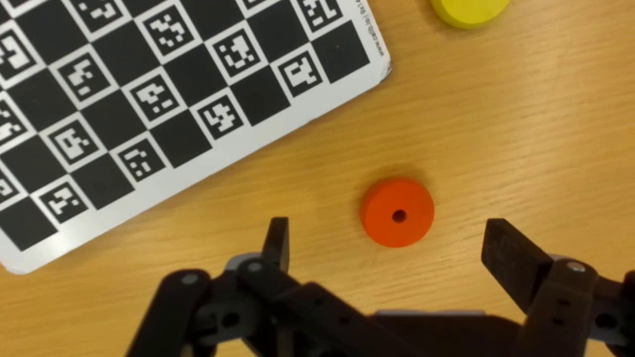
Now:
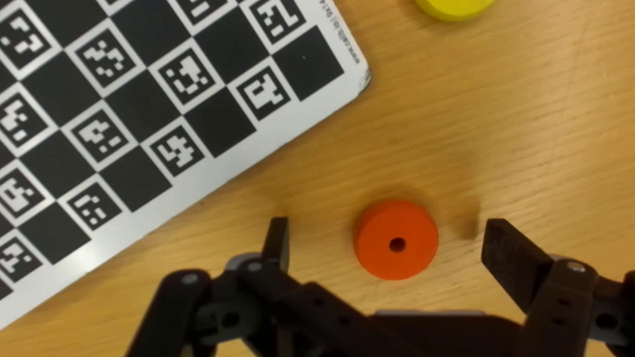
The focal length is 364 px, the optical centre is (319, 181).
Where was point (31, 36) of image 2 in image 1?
[107, 5]
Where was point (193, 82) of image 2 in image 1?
[241, 58]
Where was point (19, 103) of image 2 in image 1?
[87, 62]
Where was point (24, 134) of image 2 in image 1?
[88, 89]
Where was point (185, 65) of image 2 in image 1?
[237, 43]
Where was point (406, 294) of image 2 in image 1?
[401, 263]
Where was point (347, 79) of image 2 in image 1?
[372, 68]
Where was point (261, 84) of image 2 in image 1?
[299, 66]
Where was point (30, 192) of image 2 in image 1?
[85, 143]
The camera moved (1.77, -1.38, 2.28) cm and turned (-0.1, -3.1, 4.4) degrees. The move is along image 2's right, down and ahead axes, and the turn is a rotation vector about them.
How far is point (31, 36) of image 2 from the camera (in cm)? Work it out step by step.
Same point in image 1: (107, 5)
Lens distortion: small
Without the rotation = (107, 5) rotated by (0.1, 3.1, -4.4) degrees = (120, 25)
Shift in x = 120 − 31 = 89 px
Pixels from centre = 120 − 319 = -199 px
Depth = (focal length × move right − pixels from centre × move ahead) ÷ shift = (364 × 1.77 − (-199) × 2.28) ÷ 89 = (644.28 − (-453.72)) ÷ 89 = 1098 ÷ 89 = 12.3 cm
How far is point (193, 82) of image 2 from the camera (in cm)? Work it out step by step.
Same point in image 1: (241, 58)
Lens distortion: small
Without the rotation = (241, 58) rotated by (0.1, 3.1, -4.4) degrees = (252, 64)
Shift in x = 252 − 193 = 59 px
Pixels from centre = 252 − 319 = -67 px
Depth = (focal length × move right − pixels from centre × move ahead) ÷ shift = (364 × 1.77 − (-67) × 2.28) ÷ 59 = (644.28 − (-152.76)) ÷ 59 = 797.04 ÷ 59 = 13.5 cm
